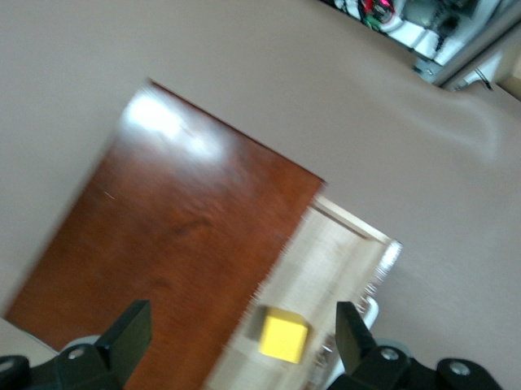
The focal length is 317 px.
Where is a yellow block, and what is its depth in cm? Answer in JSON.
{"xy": [282, 336], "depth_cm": 40.2}
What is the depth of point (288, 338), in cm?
40.2
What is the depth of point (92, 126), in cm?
61.3
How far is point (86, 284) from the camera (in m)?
0.375
